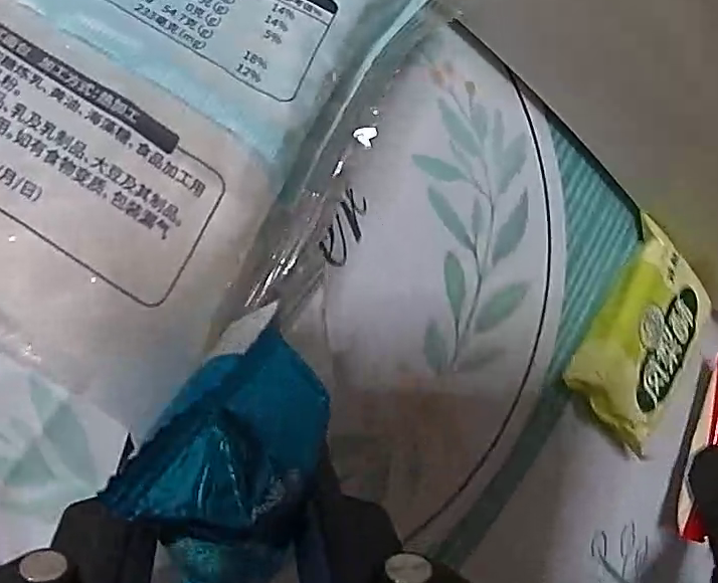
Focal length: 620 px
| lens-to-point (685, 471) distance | 19.6 centimeters |
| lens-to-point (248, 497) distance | 8.9 centimeters |
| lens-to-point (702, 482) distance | 18.2 centimeters |
